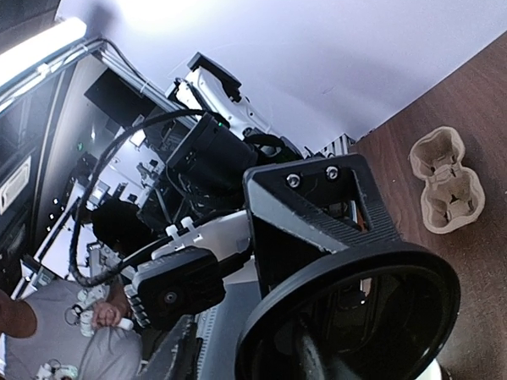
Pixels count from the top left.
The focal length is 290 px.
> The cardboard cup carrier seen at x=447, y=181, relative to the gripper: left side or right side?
Right
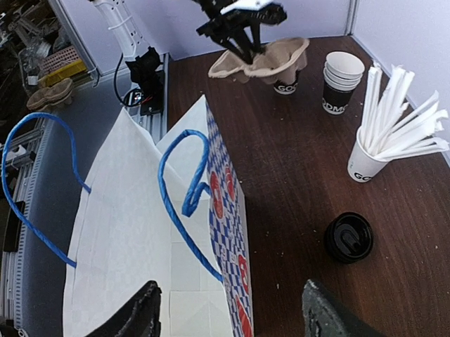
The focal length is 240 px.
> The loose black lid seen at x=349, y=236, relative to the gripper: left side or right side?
Right
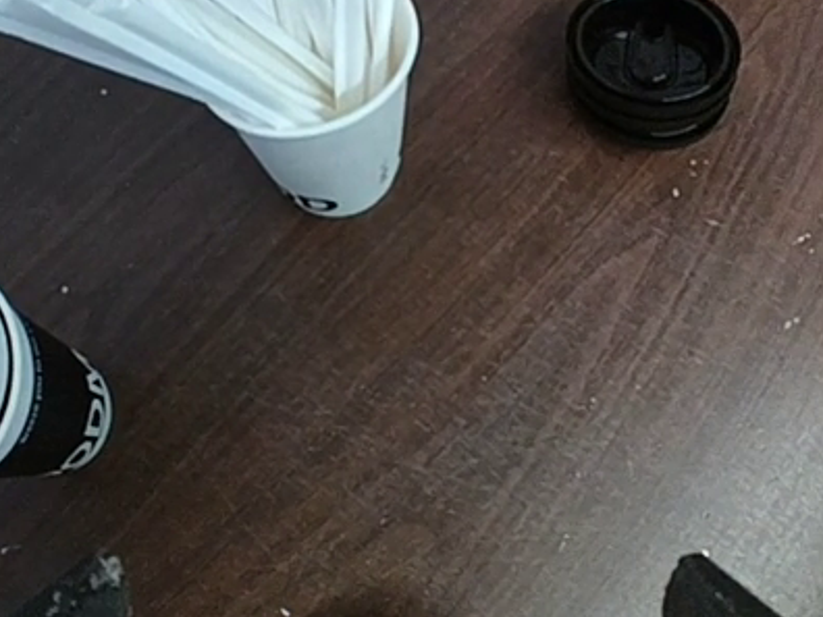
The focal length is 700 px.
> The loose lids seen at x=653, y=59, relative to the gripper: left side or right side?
Right
